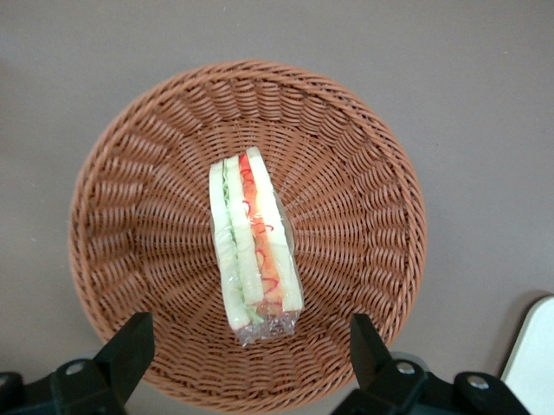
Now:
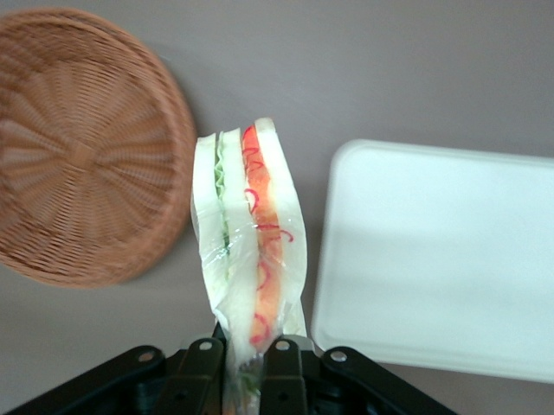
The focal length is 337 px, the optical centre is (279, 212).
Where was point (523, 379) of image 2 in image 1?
out of view
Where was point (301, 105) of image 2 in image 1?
[508, 239]
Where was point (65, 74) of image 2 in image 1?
[261, 136]
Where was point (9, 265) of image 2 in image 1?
hidden
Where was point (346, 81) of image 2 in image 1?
out of view
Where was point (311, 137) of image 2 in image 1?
[508, 276]
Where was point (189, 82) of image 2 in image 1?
hidden
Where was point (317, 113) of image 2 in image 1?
[522, 252]
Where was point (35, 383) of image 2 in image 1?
out of view
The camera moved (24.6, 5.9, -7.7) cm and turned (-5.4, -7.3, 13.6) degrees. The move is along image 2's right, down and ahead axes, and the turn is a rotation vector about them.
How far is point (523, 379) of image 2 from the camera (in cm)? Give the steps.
In image 1: out of view, so can't triangulate
Depth ~ 42.1 cm
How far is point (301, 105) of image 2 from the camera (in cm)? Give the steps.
In image 1: (508, 239)
Lens distortion: small
Corrected for the turn = (508, 239) rotated by (5.4, 7.3, -13.6) degrees = (574, 143)
Shift in x = 574 - 301 = 273 px
Pixels from centre = 574 - 279 = 295 px
Depth = (focal length * move right - pixels from centre * move ahead) / shift = (337 * 24.6 - 295 * (-7.7)) / 273 = (8290.2 - (-2271.5)) / 273 = 10561.7 / 273 = 38.7 cm
